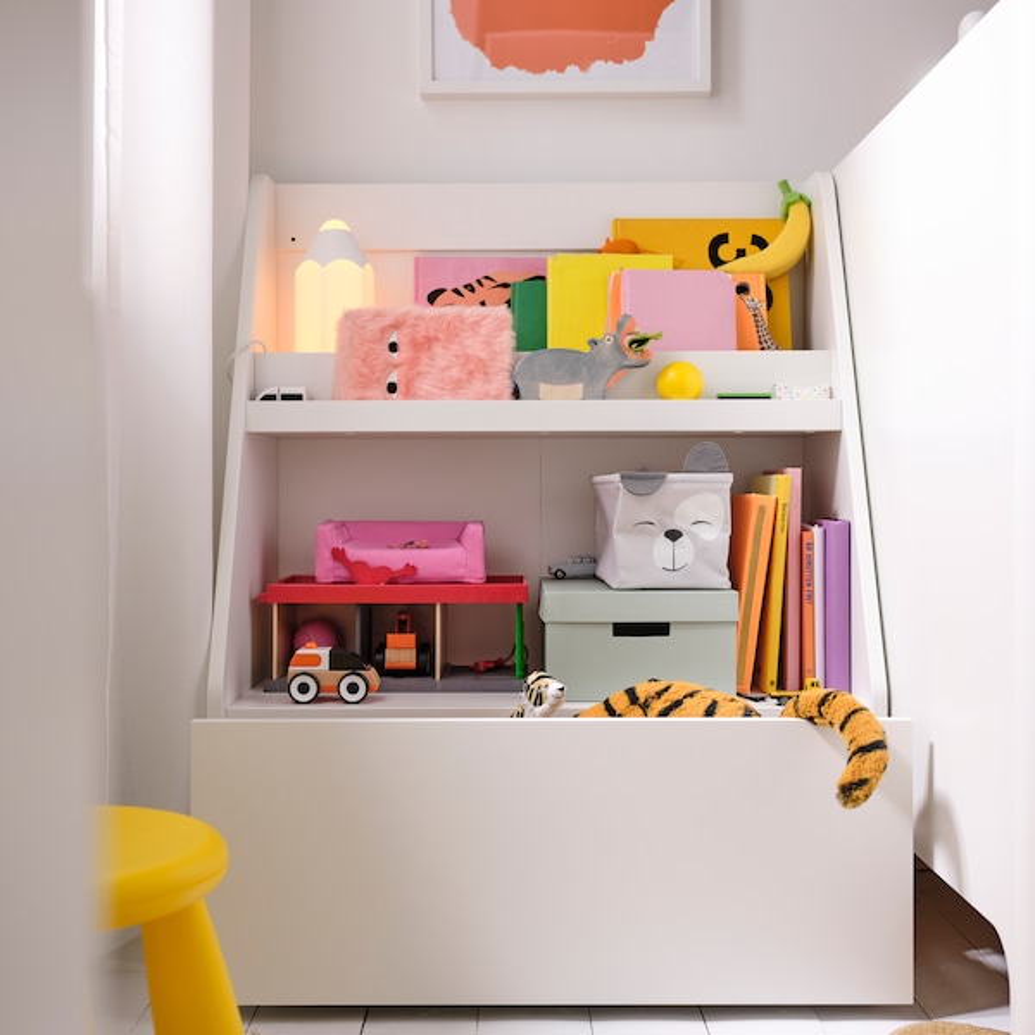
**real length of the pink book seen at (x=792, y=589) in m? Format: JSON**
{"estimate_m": 0.29}

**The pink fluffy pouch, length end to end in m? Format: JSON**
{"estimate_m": 0.23}

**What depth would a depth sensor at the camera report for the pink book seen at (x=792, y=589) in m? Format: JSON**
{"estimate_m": 2.39}

